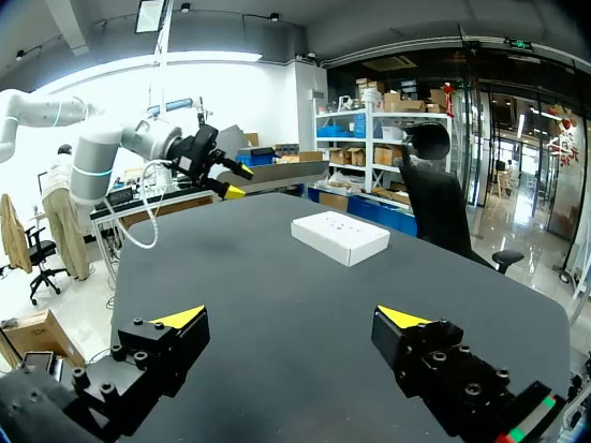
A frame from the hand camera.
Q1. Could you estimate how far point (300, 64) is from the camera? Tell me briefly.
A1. Around 131.2 in.

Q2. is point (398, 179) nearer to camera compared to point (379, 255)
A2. no

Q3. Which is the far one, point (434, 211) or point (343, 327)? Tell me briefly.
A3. Point (434, 211), it's more distant.

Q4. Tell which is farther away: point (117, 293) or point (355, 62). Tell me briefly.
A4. Farther: point (355, 62)

